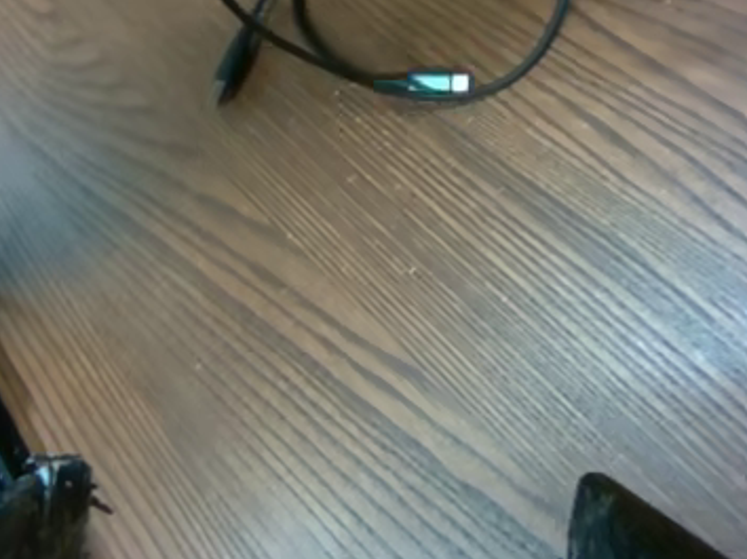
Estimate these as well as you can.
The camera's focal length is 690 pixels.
> Is the arm lined up on the black plug @ (235, 68), give or take 3cm?
No.
> How far from the camera would you say the black plug @ (235, 68) is?
36.7cm.
